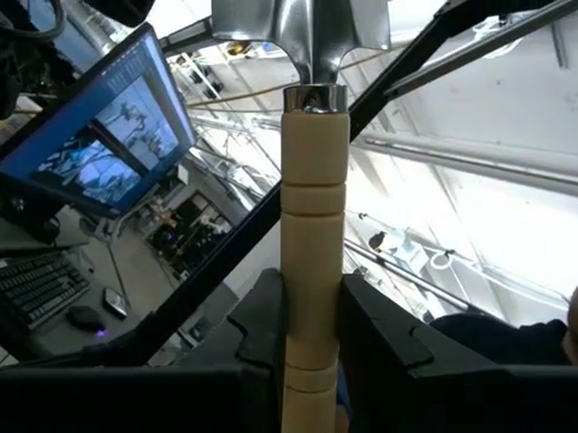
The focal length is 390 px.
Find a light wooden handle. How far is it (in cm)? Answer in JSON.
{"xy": [316, 132], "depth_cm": 9.0}
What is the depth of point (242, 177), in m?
5.29
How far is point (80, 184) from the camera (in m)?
0.94
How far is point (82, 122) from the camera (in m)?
0.78
